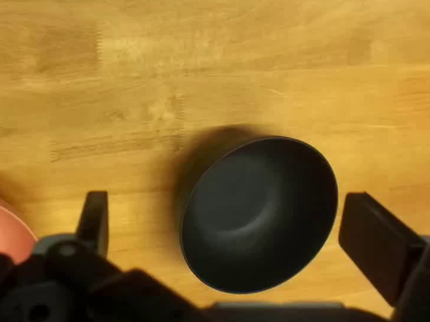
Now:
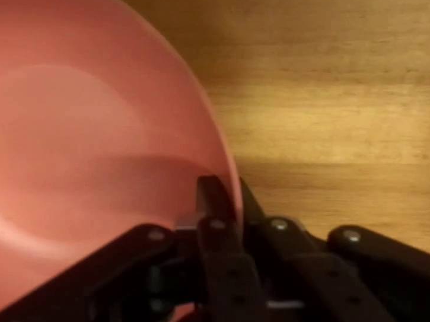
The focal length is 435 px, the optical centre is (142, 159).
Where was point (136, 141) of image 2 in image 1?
[13, 232]
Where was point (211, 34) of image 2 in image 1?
[43, 184]
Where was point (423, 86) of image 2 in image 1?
[131, 195]
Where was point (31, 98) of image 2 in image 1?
out of view
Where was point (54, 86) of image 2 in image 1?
out of view
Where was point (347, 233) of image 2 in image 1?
on the gripper
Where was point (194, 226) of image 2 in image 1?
on the gripper
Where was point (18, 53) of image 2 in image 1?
out of view
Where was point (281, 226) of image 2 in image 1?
on the gripper
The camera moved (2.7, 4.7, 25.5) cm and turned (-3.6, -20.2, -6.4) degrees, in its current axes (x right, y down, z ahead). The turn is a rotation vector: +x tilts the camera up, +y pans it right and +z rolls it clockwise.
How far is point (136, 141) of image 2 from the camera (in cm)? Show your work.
Match in image 1: (13, 232)
Lens distortion: small
With the camera's turn undone = (13, 232) rotated by (3.6, 20.2, 6.4) degrees = (165, 196)
Parallax in y = 196 − 141 = 55 px
Pixels from centre = 196 − 159 = 37 px
Depth = (focal length × move down − pixels from centre × move ahead) / parallax = (435 × 4.7 − 37 × 25.5) / 55 = (2044.5 − 943.5) / 55 = 1101 / 55 = 20.0 cm
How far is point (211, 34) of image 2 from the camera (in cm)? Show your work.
Match in image 1: (43, 184)
Lens distortion: small
With the camera's turn undone = (43, 184) rotated by (3.6, 20.2, 6.4) degrees = (197, 154)
Parallax in y = 154 − 34 = 120 px
Pixels from centre = 154 − 159 = -5 px
Depth = (focal length × move down − pixels from centre × move ahead) / parallax = (435 × 4.7 − (-5) × 25.5) / 120 = (2044.5 − (-127.5)) / 120 = 2172 / 120 = 18.1 cm
